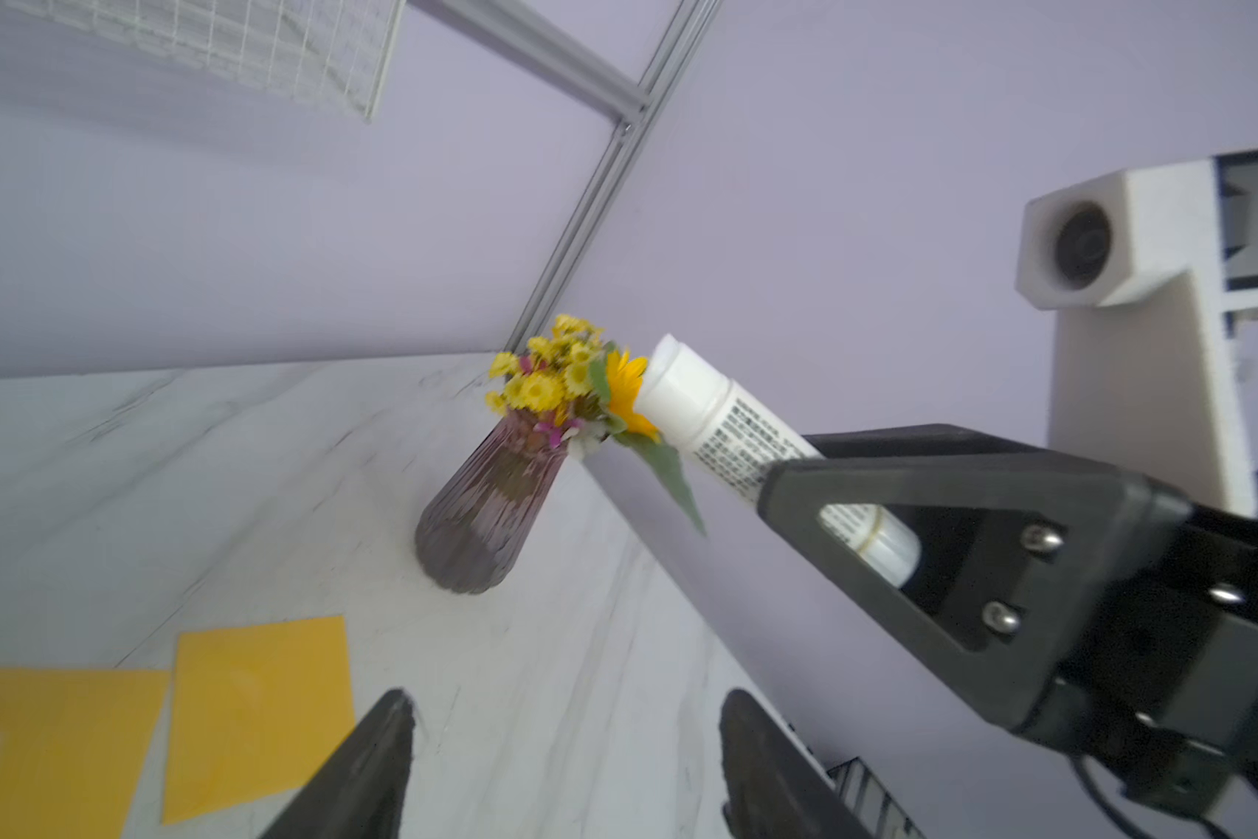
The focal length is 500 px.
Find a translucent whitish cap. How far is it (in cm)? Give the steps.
Pixel: (685, 389)
Opposite edges: (644, 373), (713, 414)
Size in the image = √((713 - 644)² + (414 - 373)²) = 80 px
Physical size ≈ 2.2 cm
Depth = focal length × physical size / size in the image = 500 × 2.2 / 80 = 13.8 cm
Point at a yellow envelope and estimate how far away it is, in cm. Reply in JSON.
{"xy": [262, 696], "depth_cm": 35.1}
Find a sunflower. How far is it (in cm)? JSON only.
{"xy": [620, 392], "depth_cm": 34.5}
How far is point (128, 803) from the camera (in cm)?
28.5
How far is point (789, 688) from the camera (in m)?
0.646
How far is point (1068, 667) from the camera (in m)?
0.121
